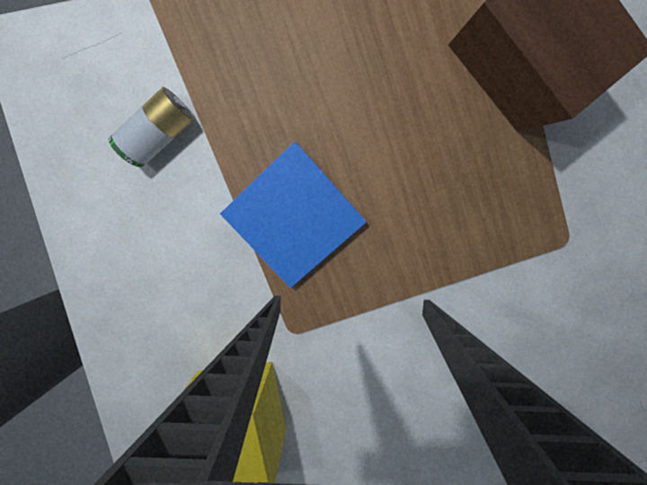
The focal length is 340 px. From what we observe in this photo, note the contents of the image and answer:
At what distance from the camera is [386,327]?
26.2 cm

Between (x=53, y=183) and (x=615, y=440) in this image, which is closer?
(x=53, y=183)

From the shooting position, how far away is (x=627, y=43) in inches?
6.49

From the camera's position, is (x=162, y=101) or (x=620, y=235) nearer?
(x=162, y=101)

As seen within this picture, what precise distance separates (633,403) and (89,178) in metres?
0.448

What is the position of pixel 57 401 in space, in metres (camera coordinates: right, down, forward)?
(-0.839, 0.502, 1.069)

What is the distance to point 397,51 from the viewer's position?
22.1cm

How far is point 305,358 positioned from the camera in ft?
0.885

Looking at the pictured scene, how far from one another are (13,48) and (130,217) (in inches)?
5.35

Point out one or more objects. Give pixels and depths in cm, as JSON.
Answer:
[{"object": "battery", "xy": [151, 127], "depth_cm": 21.5}, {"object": "tile", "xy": [293, 215], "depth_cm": 23.6}, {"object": "block", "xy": [548, 55], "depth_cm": 16.7}]

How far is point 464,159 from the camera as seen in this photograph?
0.232 metres

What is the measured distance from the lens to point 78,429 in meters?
1.086

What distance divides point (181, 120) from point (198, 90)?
0.093ft

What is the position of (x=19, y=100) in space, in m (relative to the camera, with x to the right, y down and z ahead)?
(-0.215, -0.101, 0.240)

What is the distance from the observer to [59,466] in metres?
1.118

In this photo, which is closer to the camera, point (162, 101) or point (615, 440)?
point (162, 101)

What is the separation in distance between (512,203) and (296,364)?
7.91 inches

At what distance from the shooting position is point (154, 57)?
23.0cm
